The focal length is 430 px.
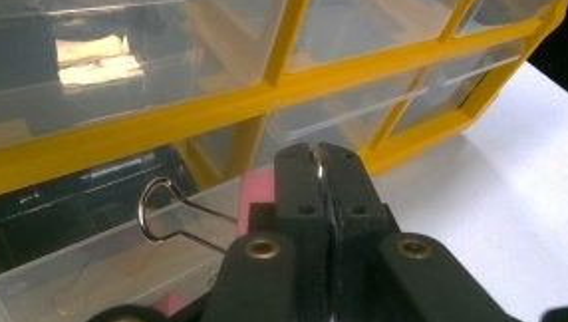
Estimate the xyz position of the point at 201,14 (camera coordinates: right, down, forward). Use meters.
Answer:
(-0.027, -0.047, 0.138)

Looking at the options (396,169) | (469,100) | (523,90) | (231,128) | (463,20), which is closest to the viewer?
(231,128)

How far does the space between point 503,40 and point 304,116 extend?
0.175 meters

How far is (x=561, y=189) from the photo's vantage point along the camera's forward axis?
389 mm

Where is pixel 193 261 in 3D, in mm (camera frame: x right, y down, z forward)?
(-47, 52, 225)

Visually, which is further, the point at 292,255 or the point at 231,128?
the point at 231,128

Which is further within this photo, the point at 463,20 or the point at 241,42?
the point at 463,20

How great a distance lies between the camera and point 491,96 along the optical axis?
36.2 cm

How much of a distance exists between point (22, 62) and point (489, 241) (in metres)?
0.319

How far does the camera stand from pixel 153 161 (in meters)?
0.261

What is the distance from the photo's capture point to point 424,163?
359 millimetres

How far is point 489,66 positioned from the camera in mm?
300

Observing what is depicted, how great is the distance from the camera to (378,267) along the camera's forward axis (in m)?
0.073

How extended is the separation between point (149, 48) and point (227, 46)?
0.097 feet

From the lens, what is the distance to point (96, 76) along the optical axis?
0.430ft

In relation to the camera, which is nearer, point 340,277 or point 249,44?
point 340,277

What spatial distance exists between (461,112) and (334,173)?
0.323 metres

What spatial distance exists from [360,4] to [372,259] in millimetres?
133

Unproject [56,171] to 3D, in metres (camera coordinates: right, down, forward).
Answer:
(-0.073, 0.003, 0.135)

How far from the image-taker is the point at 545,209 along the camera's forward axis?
366 millimetres

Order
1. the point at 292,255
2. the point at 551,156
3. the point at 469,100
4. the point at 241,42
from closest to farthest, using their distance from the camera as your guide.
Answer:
the point at 292,255, the point at 241,42, the point at 469,100, the point at 551,156

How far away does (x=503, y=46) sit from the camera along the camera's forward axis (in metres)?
0.301
